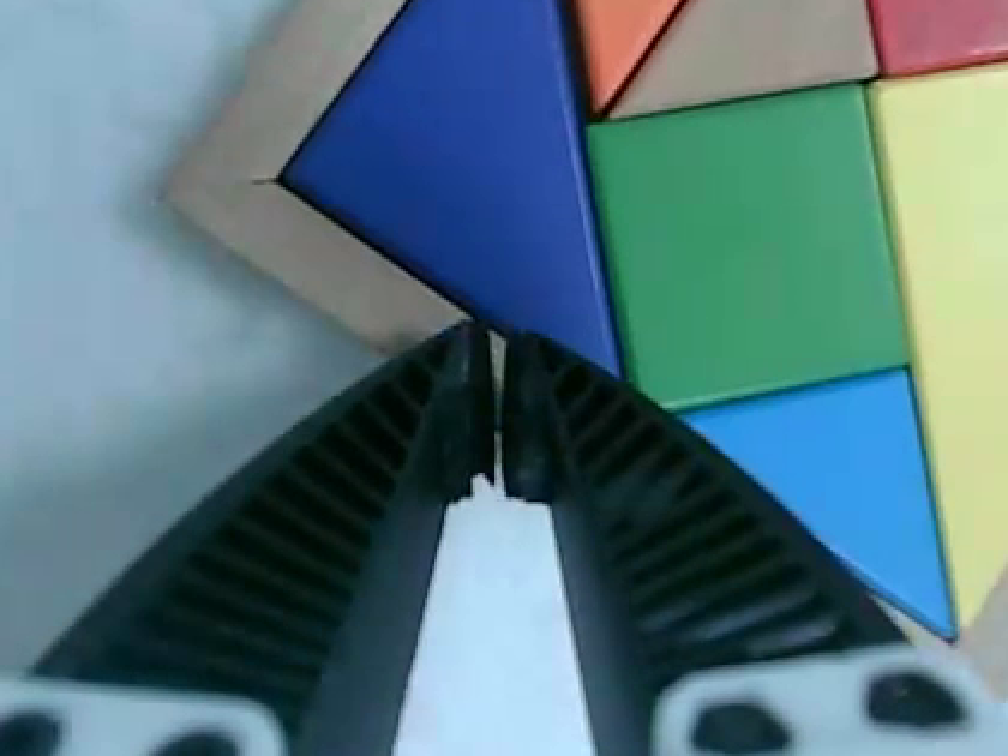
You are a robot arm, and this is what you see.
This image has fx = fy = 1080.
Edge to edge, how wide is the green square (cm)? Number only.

3.5

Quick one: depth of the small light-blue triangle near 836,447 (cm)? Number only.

13.1

